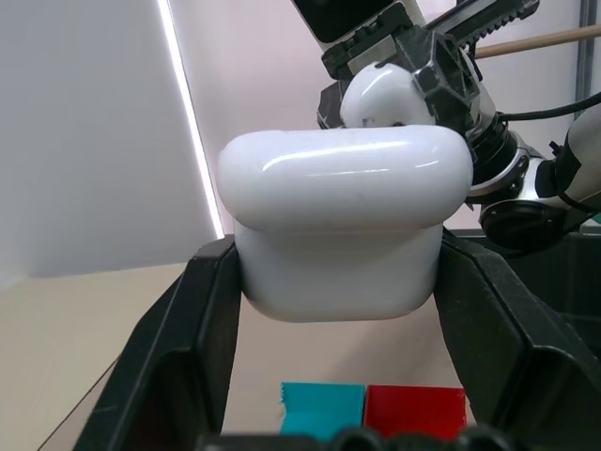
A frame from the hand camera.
The distance between the lens and the white case at [346, 221] is 2.9 inches.
In the depth comparison of pixel [581, 153] and pixel [466, 269], the closer one is pixel [466, 269].
A straight line from the white case at [346, 221] to pixel [466, 151] would be 1.1 inches long.
The actual distance between pixel [581, 153] and pixel [466, 269] is close to 9.5 inches.
The z-distance from the camera to pixel [346, 406] is 11.5 inches.
